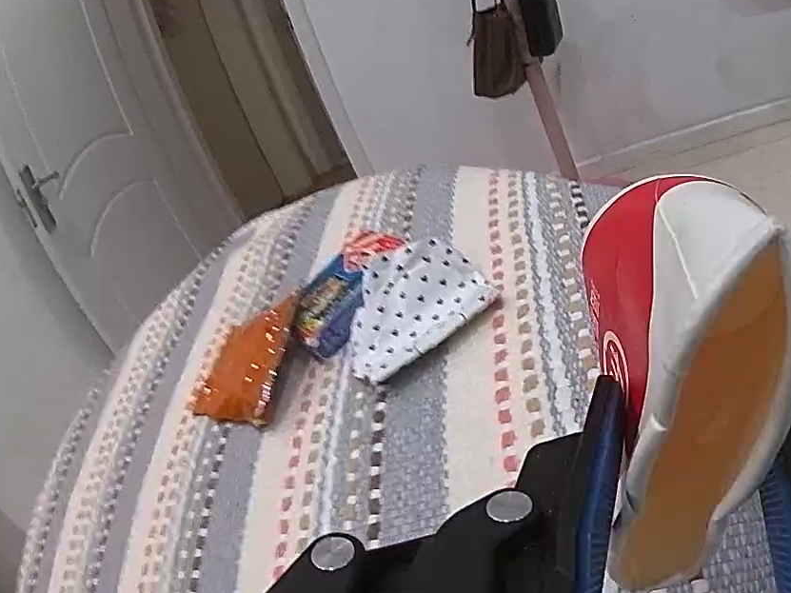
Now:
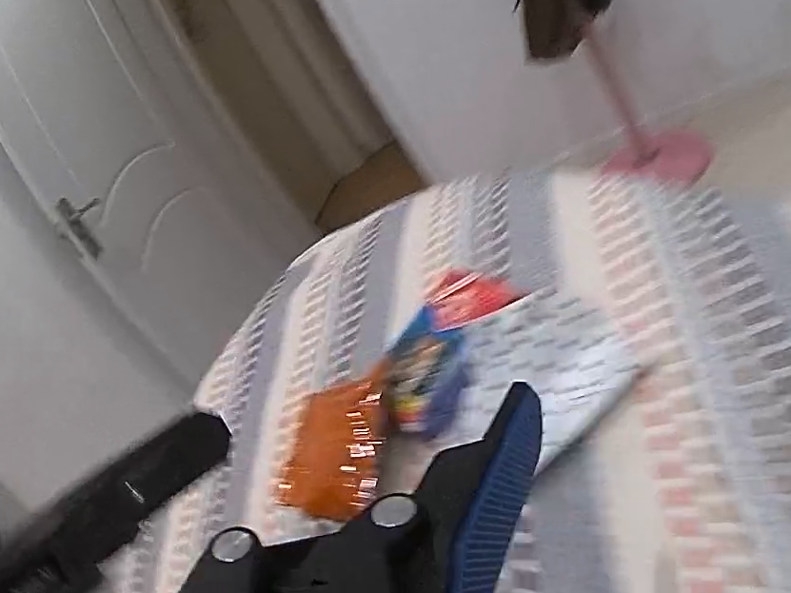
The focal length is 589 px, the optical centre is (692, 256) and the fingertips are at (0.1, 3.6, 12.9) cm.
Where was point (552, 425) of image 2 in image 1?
[418, 341]
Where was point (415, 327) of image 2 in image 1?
[327, 271]
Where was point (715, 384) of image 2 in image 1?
[554, 314]
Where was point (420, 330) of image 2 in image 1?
[330, 273]
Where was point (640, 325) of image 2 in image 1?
[506, 272]
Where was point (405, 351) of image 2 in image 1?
[314, 288]
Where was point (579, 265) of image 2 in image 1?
[468, 227]
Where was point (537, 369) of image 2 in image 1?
[414, 298]
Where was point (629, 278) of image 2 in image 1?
[506, 238]
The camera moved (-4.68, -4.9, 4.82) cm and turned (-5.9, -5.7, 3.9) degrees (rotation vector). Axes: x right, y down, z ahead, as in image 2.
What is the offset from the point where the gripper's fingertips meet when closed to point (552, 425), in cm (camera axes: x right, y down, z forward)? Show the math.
Match in image 1: (418, 341)
Lens distortion: significant, but it mostly cancels in the depth
Without the rotation = (418, 341) rotated by (5.9, 5.7, -3.9) degrees = (493, 293)
Shift in y = 293 - 425 = -132 px
Pixels from centre = 293 - 256 = 37 px
Depth = (focal length * move down - pixels from centre * move ahead) / shift = (589 * (-4.9) - 37 * 4.82) / (-132) = (-2886.1 - 178.34) / (-132) = -3064.44 / (-132) = 23.2 cm
Right of the camera: about -5.8 cm
Down from the camera: about 7.0 cm
From the fingertips = (right, down, depth) - fingertips = (-5.8, 7.0, 23.2) - (0.1, 3.6, 12.9) = (-5.9, 3.4, 10.3) cm
Between the fingers? no
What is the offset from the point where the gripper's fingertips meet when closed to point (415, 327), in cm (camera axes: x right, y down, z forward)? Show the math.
Match in image 1: (327, 271)
Lens distortion: significant, but it mostly cancels in the depth
Without the rotation = (327, 271) rotated by (5.9, 5.7, -3.9) degrees = (403, 233)
Shift in y = 233 - 327 = -94 px
Pixels from centre = 233 - 256 = -23 px
Depth = (focal length * move down - pixels from centre * move ahead) / shift = (589 * (-4.9) - (-23) * 4.82) / (-94) = (-2886.1 - (-110.86)) / (-94) = -2775.24 / (-94) = 29.5 cm
Right of the camera: about -15.1 cm
Down from the camera: about 3.9 cm
From the fingertips = (right, down, depth) - fingertips = (-15.1, 3.9, 29.5) - (0.1, 3.6, 12.9) = (-15.2, 0.3, 16.6) cm
Between the fingers? no
